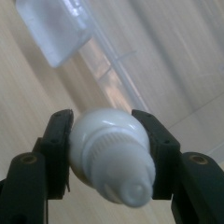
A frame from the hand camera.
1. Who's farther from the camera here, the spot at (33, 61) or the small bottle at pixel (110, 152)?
spot at (33, 61)
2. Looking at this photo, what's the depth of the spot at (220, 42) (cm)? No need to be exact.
28
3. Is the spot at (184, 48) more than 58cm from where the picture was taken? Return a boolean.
false
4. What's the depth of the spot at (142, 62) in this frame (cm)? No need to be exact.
25
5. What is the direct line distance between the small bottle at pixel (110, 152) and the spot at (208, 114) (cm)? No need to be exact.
24
